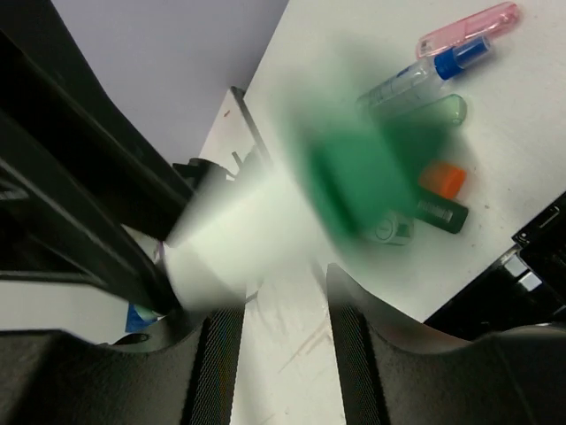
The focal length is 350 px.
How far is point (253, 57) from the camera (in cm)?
66.6
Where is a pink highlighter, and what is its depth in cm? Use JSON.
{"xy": [493, 21], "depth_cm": 27.0}
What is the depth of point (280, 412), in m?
0.447
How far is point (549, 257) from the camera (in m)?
0.221
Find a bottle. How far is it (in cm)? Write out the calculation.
Position in the image: (409, 88)
Edge pixels: (370, 113), (488, 42)
Apparent size = sqrt((488 - 370)**2 + (113 - 42)**2) = 138 px
Real size ~ 11.4 cm
Depth = focal length * real size / apparent size = 350 * 11.4 / 138 = 28.9 cm
